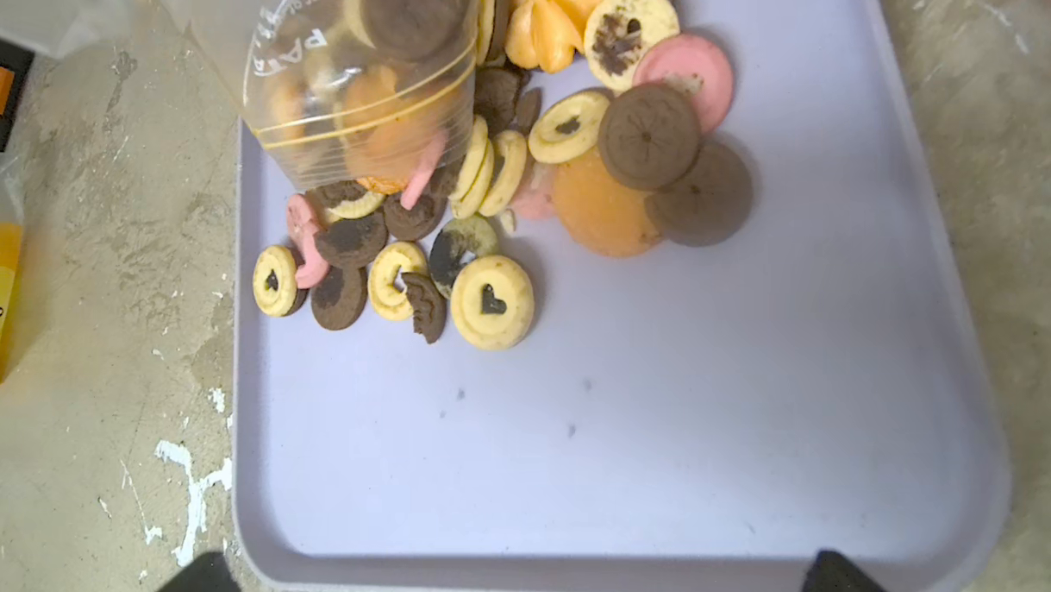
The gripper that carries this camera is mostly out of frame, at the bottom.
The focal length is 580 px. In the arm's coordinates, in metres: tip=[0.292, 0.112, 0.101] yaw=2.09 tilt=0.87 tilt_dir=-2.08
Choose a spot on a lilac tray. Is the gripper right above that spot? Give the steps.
Lilac tray: at (735, 410)
Spot straight below the gripper: (677, 513)
Offset right in the image ≈ 0.019 m
Offset up in the image ≈ 0.027 m
Image right, in the arm's axes = (cos(yaw), sin(yaw)) = (cos(2.09), sin(2.09)) = (-0.496, 0.868)
Image up, in the arm's axes = (-sin(yaw), cos(yaw)) = (-0.868, -0.496)
Move = offset right × image right + offset up × image up = 0.019 × (-0.496, 0.868) + 0.027 × (-0.868, -0.496) = (-0.033, 0.003) m
Target = tip + move = (0.292, 0.112) + (-0.033, 0.003) = (0.259, 0.115) m
Distance to move = √((-0.033)² + 0.003²) = 0.033 m
Lined up (within 0.02 m)? 0.033 ≥ 0.02, so no
